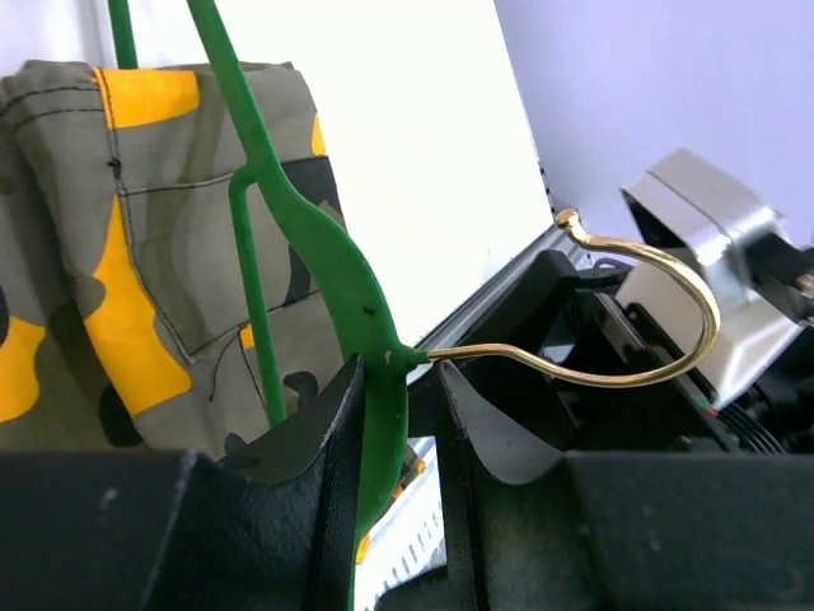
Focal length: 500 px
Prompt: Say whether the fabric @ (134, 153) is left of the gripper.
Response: Yes

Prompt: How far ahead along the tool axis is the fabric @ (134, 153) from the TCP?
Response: About 72 mm along the axis.

